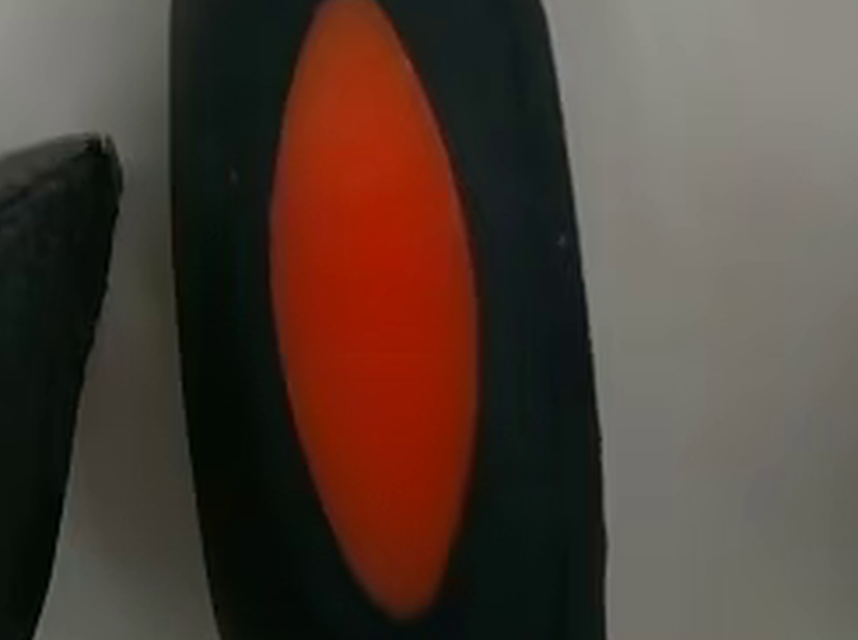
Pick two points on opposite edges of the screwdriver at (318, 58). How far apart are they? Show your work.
Physical span ≈ 2.5 cm
Edges: (174, 70), (547, 39)
Span in pixels = √((547 - 174)² + (70 - 39)²) = 374 px
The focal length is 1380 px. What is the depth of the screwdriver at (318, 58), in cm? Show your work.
Depth = focal length × physical span / span in pixels = 1380 × 2.5 / 374 = 9.2 cm
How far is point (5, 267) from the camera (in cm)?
7.7
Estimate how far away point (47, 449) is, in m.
0.082
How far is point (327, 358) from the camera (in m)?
0.086
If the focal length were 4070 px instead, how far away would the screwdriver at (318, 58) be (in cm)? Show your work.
Depth = focal length × physical span / span in pixels = 4070 × 2.5 / 374 = 27.2 cm
